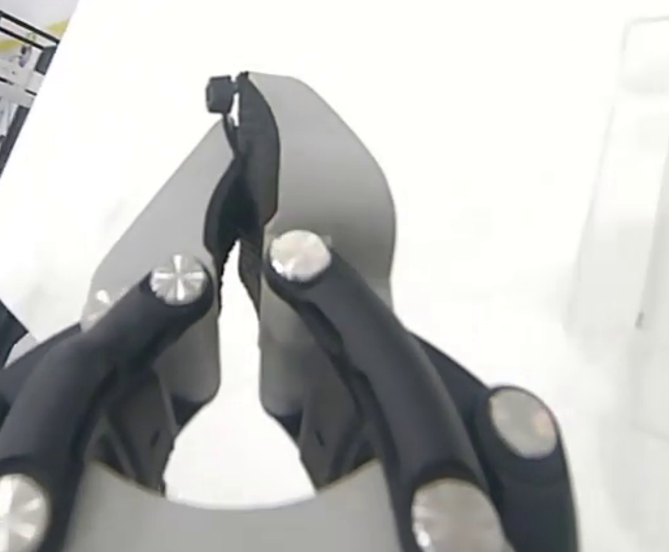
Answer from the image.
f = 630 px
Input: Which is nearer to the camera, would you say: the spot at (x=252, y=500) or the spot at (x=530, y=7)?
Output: spot at (x=530, y=7)
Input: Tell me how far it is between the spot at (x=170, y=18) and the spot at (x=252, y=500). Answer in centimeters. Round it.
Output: 39
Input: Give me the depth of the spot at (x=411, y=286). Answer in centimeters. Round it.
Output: 27
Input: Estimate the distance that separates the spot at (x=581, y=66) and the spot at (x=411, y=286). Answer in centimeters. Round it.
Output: 11
